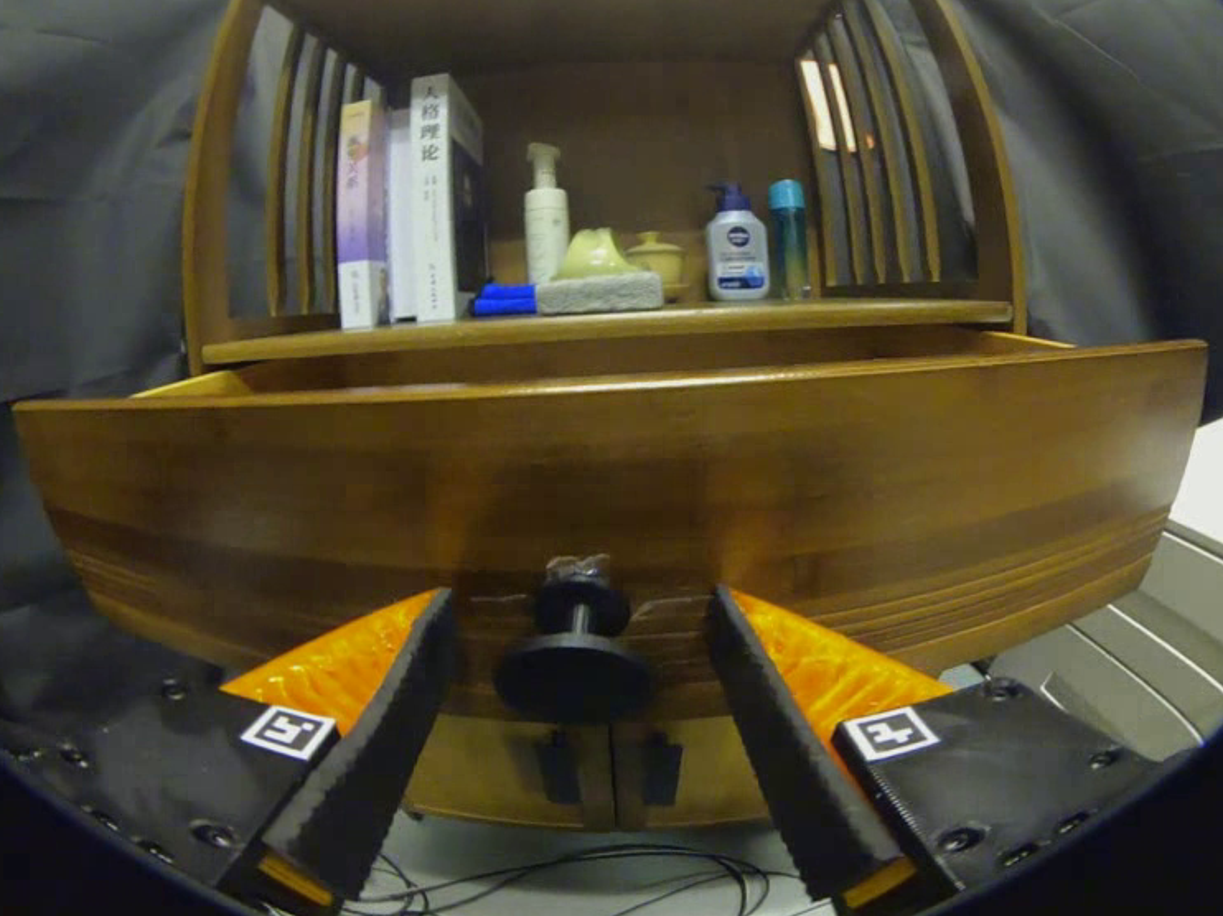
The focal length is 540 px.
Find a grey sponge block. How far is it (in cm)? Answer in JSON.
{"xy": [602, 294], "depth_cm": 28.6}
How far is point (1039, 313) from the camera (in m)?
0.735
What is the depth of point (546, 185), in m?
0.505
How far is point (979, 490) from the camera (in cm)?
13.1
